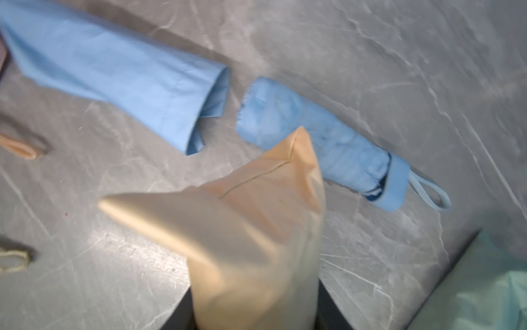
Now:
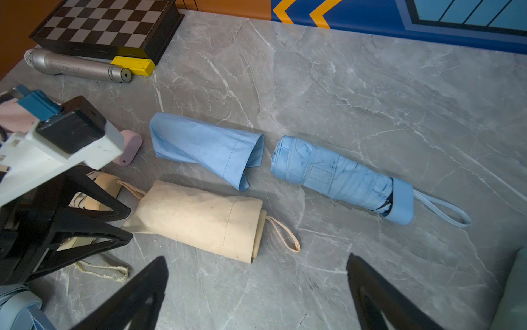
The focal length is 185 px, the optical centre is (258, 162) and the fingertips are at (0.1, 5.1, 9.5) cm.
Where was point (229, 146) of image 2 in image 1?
[167, 84]
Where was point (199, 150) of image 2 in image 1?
[111, 85]
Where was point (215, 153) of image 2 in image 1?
[143, 94]
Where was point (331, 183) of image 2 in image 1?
[318, 160]
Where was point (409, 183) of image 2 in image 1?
[406, 162]
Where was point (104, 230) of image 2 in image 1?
out of view
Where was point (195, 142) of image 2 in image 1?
[103, 67]
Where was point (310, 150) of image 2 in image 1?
[297, 107]
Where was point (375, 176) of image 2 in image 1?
[372, 152]
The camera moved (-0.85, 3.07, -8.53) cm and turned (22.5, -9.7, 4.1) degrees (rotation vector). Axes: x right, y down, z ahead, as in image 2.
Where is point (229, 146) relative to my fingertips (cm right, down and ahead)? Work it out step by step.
Same point in image 1: (167, 84)
Lens distortion: small
With the camera's turn undone = (167, 84) rotated by (-22.5, 9.7, -4.1) degrees = (206, 168)
Parallax in x = 206 - 229 = -23 px
Pixels from centre = 206 - 258 = -52 px
Depth = (focal length * move right - pixels from centre * move ahead) / parallax = (185 * (-0.85) - (-52) * (-8.53)) / (-23) = (-157.25 - 443.56) / (-23) = -600.81 / (-23) = 26.1 cm
Right of the camera ~ -4.1 cm
Down from the camera ~ -2.1 cm
From the fingertips = (right, down, depth) - fingertips = (-4.1, -2.1, 26.1) - (0.1, 5.1, 9.5) = (-4.2, -7.2, 16.6) cm
Is that point where the fingertips would close? no
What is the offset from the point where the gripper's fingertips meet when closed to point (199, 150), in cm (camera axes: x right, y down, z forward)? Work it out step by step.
Same point in image 1: (111, 85)
Lens distortion: small
With the camera's turn undone = (111, 85) rotated by (-22.5, 9.7, -4.1) degrees = (162, 173)
Parallax in x = 162 - 199 = -37 px
Pixels from centre = 162 - 258 = -96 px
Depth = (focal length * move right - pixels from centre * move ahead) / parallax = (185 * (-0.85) - (-96) * (-8.53)) / (-37) = (-157.25 - 818.88) / (-37) = -976.13 / (-37) = 26.4 cm
Right of the camera ~ -8.4 cm
Down from the camera ~ -1.5 cm
From the fingertips = (right, down, depth) - fingertips = (-8.4, -1.5, 26.4) - (0.1, 5.1, 9.5) = (-8.5, -6.6, 16.9) cm
Is that point where the fingertips would close? no
